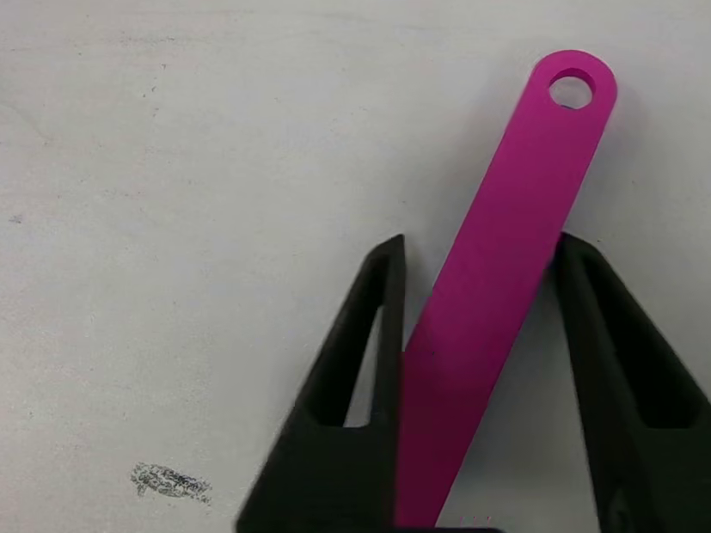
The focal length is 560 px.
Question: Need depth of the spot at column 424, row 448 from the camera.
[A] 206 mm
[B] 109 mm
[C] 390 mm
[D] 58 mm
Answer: B

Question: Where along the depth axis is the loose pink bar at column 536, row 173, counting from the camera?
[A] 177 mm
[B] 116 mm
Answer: B

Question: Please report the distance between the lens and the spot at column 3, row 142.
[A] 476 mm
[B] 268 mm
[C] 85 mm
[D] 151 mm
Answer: D

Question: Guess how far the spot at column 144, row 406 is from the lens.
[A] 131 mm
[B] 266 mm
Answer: A

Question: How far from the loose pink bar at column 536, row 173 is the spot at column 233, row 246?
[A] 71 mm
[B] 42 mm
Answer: A

